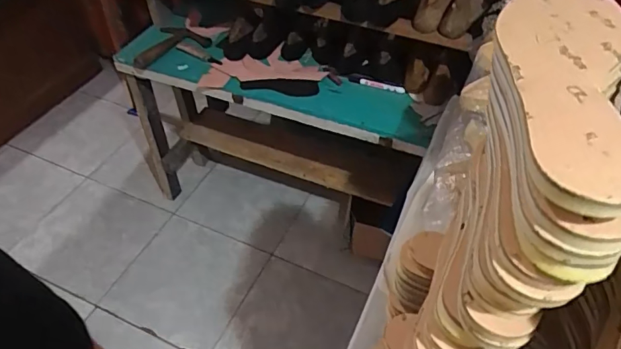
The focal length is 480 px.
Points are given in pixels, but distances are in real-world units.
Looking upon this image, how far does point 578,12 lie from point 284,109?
0.95 metres

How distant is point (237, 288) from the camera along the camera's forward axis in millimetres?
1616

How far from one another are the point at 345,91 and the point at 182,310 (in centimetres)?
88.8

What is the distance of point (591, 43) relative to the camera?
0.31 meters

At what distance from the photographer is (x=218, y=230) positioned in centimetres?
178.0

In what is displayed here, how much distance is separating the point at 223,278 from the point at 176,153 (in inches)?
18.85

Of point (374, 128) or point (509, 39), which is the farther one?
point (374, 128)

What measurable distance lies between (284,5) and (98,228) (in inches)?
46.17

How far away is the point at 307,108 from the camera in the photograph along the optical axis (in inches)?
49.01

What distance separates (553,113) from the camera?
0.824ft

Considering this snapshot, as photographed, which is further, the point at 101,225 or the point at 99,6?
the point at 99,6

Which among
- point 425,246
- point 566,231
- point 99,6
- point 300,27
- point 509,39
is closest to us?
point 566,231

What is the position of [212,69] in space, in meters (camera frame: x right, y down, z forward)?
(-0.280, -0.299, 1.362)

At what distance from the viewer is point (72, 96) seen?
8.072 feet

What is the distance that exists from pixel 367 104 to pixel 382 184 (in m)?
0.38

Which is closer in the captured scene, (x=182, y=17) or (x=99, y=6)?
(x=182, y=17)

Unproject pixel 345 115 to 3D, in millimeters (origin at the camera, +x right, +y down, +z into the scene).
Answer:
(90, -151, 1216)

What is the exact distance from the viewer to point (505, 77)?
303mm

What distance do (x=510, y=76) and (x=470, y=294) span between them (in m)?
0.14

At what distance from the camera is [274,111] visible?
1.27 metres

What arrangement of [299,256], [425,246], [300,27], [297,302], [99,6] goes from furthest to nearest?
[99,6] > [299,256] > [297,302] > [300,27] > [425,246]

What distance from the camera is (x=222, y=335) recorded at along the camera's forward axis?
150.5cm

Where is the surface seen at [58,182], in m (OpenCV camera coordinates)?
(-1.044, 0.032, 1.987)
